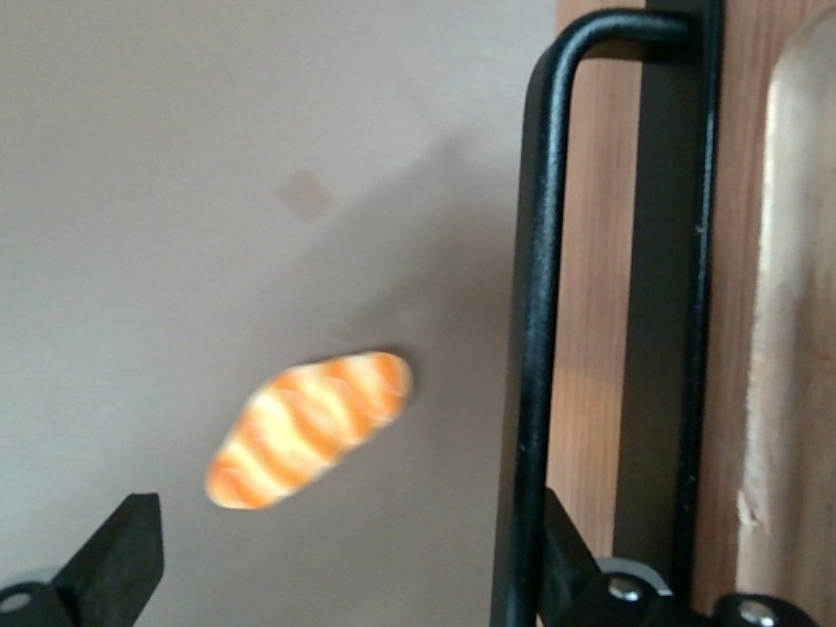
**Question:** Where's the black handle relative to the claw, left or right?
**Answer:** right

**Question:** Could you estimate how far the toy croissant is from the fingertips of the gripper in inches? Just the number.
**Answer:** 8.7

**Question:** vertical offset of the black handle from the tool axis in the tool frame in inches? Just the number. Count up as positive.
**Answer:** +1.9

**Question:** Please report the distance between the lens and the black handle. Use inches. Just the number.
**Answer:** 5.0

